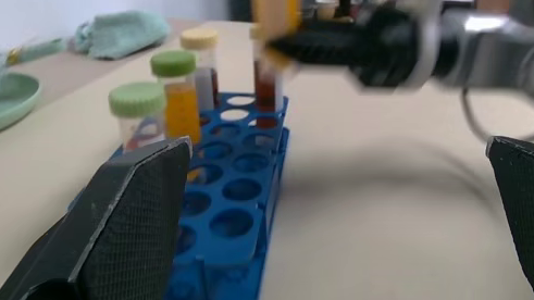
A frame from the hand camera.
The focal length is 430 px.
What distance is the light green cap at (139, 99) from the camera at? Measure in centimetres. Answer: 26.0 cm
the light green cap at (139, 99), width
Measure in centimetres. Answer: 3.3 cm
